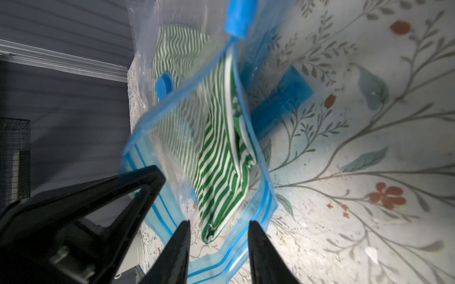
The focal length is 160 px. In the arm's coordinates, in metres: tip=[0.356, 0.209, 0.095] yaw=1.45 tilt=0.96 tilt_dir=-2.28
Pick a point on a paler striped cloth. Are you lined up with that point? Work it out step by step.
Paler striped cloth: at (217, 155)
Where the gripper would land if lowered vertically: (290, 198)
Error right in the image ≈ -0.062 m
Error up in the image ≈ 0.036 m
Image right, in the arm's axes = (cos(yaw), sin(yaw)) = (cos(1.45), sin(1.45)) = (0.121, 0.993)
Image up, in the arm's axes = (-sin(yaw), cos(yaw)) = (-0.993, 0.121)
Move = error right · image right + error up · image up = -0.062 · (0.121, 0.993) + 0.036 · (-0.993, 0.121) = (-0.043, -0.057) m
New position = tip + move = (0.356, 0.209) + (-0.043, -0.057) = (0.313, 0.152) m
Distance to move = √((-0.043)² + (-0.057)²) = 0.071 m
Lined up (within 0.02 m)? 0.071 ≥ 0.02, so no
